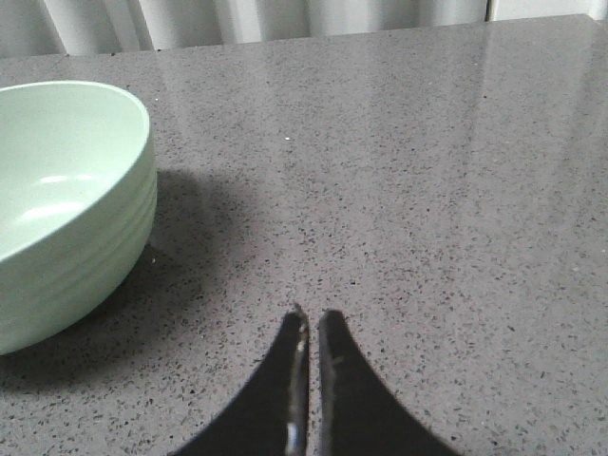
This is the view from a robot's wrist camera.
(1) Which one is closer to the lens, the surface at (199,129) or the surface at (561,31), in this image?
Solution: The surface at (199,129)
(2) Okay, the surface at (161,96) versus the surface at (250,167): which one's closer to the camera?
Solution: The surface at (250,167)
(3) i need the depth for the surface at (87,409)
Round it.
Solution: About 24 centimeters
(4) Find the depth of the surface at (260,257). Round it.
Solution: About 31 centimeters
(5) camera to the surface at (311,248) distance pls
Round it.
Solution: About 31 centimeters
(6) Let me check the distance from the surface at (311,248) to the surface at (250,167). Round it.
Solution: About 11 centimeters
